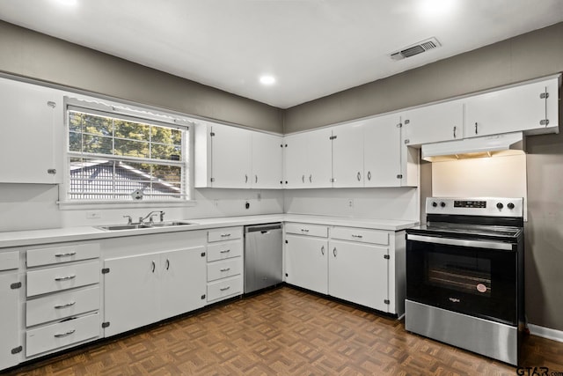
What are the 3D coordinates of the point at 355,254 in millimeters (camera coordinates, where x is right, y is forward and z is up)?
(825, 3338, -742)

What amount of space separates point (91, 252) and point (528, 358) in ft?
11.7

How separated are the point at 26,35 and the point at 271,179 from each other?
10.1 feet

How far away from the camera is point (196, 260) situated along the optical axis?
3.19 m

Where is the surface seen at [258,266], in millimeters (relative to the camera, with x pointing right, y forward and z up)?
(-294, 3789, -986)

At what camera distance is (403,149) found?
3369mm

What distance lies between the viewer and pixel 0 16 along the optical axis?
2389 mm

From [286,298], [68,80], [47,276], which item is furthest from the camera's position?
[286,298]

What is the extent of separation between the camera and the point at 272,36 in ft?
8.84

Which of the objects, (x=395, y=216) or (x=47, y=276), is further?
(x=395, y=216)

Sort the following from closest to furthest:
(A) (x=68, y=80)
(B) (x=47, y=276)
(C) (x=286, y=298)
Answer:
1. (B) (x=47, y=276)
2. (A) (x=68, y=80)
3. (C) (x=286, y=298)

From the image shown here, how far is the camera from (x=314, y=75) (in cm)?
356

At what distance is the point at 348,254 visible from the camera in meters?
3.40

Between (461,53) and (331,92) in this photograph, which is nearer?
(461,53)

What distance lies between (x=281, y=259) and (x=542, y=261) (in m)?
2.72

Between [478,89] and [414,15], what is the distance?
108 cm

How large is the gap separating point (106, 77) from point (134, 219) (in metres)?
1.49

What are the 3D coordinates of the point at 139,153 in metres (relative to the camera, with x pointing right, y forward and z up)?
(-1.65, 3.50, 0.40)

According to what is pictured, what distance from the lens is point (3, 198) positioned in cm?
256

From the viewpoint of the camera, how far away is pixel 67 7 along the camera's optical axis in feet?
7.46

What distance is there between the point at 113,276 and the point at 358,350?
7.07 feet

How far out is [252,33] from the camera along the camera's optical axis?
8.64 ft

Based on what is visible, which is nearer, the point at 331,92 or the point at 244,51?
the point at 244,51
